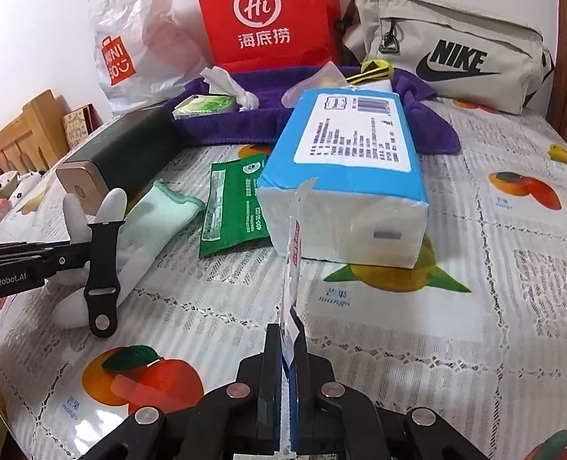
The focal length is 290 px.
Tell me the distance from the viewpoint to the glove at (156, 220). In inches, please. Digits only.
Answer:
9
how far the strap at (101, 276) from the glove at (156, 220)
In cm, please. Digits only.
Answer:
7
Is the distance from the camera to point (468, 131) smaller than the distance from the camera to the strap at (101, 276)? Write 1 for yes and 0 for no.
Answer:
0
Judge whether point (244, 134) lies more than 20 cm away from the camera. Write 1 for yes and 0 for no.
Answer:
1
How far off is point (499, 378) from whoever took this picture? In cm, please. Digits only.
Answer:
10
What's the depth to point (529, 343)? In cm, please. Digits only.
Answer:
11
